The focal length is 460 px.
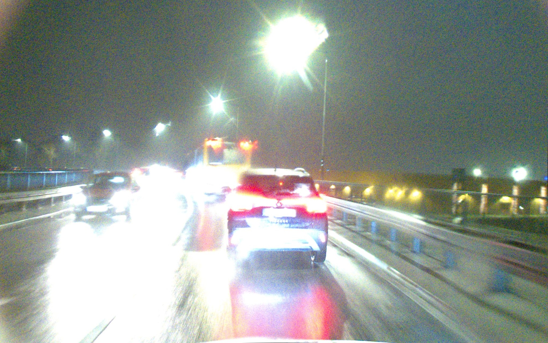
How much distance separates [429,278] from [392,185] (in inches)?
435

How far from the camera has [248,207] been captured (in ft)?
22.3

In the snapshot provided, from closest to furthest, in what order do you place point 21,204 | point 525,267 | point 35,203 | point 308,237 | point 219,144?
point 525,267 < point 308,237 < point 21,204 < point 35,203 < point 219,144

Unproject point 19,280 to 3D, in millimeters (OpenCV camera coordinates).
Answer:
(-3604, 1480, 6420)

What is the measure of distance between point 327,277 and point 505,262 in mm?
2547

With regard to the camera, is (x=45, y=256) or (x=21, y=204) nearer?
(x=45, y=256)

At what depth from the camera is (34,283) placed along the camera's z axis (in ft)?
20.7

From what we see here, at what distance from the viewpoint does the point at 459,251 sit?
6167mm

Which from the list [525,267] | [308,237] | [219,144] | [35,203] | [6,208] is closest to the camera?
[525,267]

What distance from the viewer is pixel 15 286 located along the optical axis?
6058 mm

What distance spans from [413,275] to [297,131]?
103 inches

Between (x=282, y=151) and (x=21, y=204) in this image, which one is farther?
(x=21, y=204)

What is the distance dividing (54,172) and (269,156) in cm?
2327

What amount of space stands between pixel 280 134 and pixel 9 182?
17737 millimetres

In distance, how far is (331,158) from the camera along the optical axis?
6664mm

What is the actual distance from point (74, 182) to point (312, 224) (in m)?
28.5

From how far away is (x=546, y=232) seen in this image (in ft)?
29.3

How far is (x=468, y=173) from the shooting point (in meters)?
19.1

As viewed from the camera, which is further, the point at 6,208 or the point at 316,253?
the point at 6,208

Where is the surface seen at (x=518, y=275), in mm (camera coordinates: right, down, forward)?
(2551, 1076, 4904)

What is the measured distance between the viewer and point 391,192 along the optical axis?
17.3 metres

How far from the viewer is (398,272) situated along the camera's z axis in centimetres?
700

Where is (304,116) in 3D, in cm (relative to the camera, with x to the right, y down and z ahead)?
(38, -73, 678)
